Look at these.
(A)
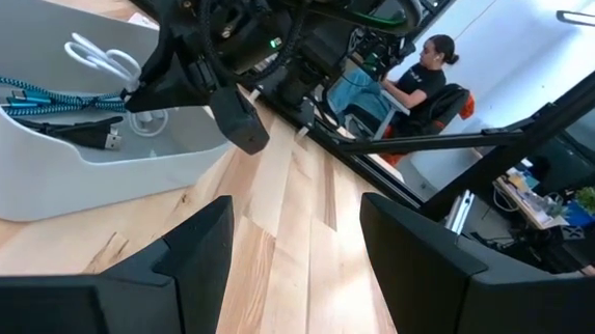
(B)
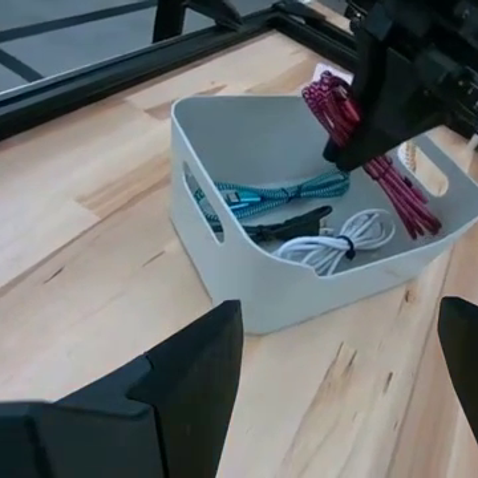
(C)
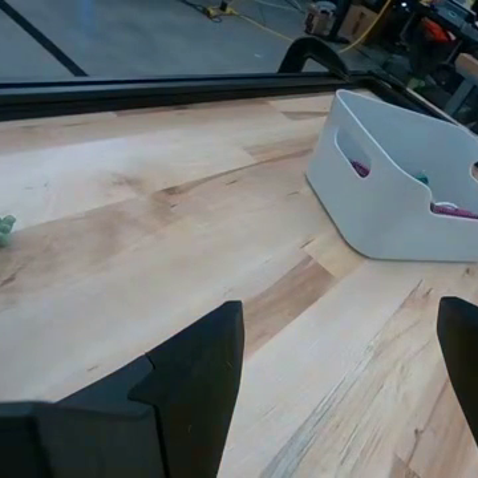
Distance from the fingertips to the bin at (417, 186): 21.6 cm.
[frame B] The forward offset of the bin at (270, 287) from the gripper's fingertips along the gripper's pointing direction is 10.4 cm.
